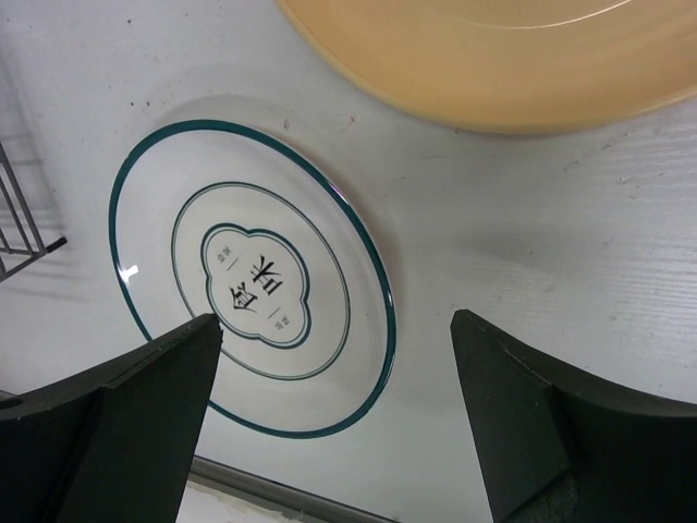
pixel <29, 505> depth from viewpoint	0.064 meters
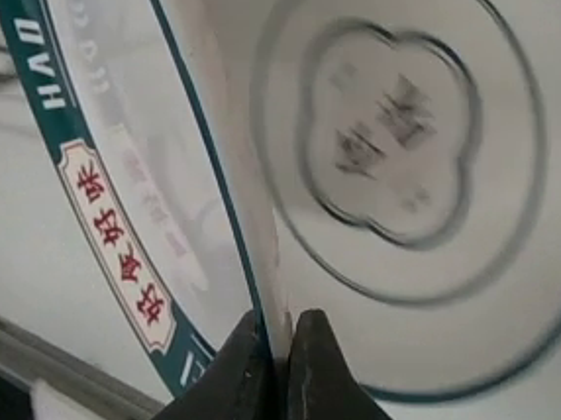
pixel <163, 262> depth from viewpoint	0.181 meters
